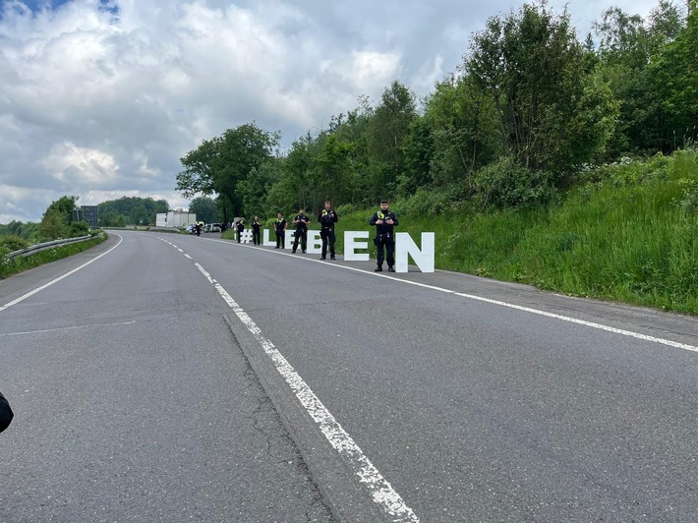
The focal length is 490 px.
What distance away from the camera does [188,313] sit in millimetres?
7562

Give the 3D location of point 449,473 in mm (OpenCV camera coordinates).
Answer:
(556, 1169, 2686)

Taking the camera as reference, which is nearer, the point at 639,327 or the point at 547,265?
the point at 639,327

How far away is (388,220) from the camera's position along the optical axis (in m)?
12.9

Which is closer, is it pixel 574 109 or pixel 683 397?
pixel 683 397

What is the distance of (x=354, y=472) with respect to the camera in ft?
8.93

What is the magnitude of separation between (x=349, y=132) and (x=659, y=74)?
31.9 metres

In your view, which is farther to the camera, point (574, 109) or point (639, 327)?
point (574, 109)

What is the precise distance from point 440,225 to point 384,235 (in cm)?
575

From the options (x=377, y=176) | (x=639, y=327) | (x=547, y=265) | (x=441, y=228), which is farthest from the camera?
(x=377, y=176)

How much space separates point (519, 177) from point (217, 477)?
14.1m

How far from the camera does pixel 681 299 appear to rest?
7078 mm

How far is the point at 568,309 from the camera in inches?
280

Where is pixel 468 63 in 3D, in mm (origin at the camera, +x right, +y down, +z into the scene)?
(3918, -6498, 15961)

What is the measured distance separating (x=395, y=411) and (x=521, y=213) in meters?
11.9

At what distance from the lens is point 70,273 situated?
1512cm

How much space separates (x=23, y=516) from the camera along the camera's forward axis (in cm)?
241

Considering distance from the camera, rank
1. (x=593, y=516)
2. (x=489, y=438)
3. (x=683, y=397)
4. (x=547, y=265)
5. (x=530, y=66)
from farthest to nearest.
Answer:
(x=530, y=66) > (x=547, y=265) > (x=683, y=397) > (x=489, y=438) > (x=593, y=516)

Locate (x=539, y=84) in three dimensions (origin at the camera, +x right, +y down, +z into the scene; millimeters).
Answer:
(5730, -5345, 14656)

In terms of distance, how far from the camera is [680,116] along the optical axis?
2931 centimetres

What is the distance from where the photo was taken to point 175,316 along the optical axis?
7.34 m

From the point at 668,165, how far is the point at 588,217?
9.21 ft

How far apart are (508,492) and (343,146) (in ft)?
119
